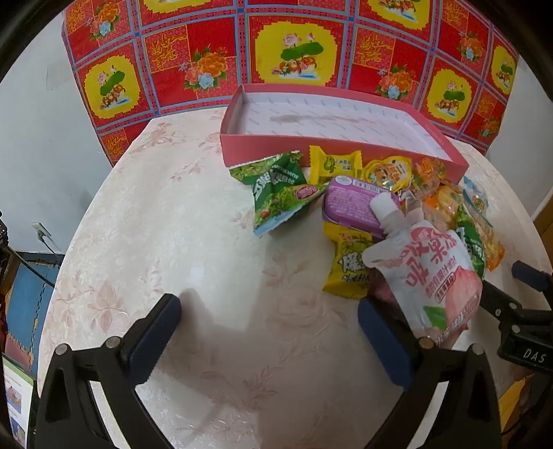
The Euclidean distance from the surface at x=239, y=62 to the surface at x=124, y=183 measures 223 millimeters.
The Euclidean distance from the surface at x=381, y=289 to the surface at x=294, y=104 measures 286 millimeters.
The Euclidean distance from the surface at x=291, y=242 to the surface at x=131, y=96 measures 341 millimeters.
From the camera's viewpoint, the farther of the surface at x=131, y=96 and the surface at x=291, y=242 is the surface at x=131, y=96.
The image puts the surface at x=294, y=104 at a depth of 285 millimeters.
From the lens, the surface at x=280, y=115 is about 255 millimeters away.
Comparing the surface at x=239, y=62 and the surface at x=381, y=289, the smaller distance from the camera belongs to the surface at x=381, y=289.
